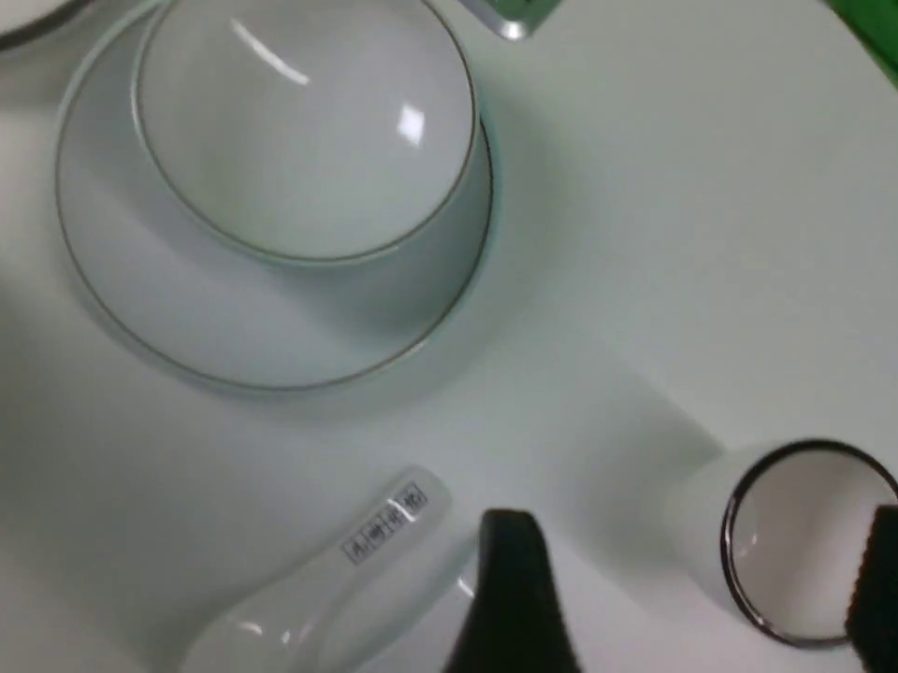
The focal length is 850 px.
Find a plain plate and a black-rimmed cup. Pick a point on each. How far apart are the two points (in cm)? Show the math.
Plain plate: at (203, 323), depth ≈ 35.0 cm
Black-rimmed cup: at (798, 534), depth ≈ 35.4 cm
Gap in the image plane ≈ 26.1 cm
Depth gap = 35.4 − 35.0 = 0.4 cm
Total distance = √(gap in the image plane² + depth gap²) = √(26.1² + 0.4²) = 26.1 cm
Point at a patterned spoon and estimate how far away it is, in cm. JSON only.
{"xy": [354, 551], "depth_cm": 35.2}
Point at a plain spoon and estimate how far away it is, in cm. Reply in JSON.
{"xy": [396, 627], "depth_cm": 36.1}
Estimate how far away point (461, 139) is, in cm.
32.8
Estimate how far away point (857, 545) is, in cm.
32.6
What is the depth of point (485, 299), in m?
0.378
